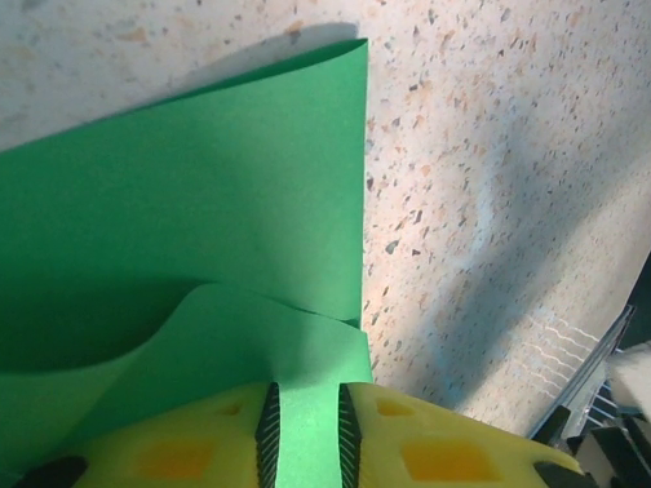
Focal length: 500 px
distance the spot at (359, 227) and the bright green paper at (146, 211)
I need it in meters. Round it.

0.04m

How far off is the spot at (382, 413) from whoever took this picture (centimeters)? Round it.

8cm

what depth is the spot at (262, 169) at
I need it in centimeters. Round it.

7cm

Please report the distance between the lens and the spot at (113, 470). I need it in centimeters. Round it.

6cm

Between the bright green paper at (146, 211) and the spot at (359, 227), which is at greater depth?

The spot at (359, 227)

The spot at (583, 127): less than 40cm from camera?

Yes

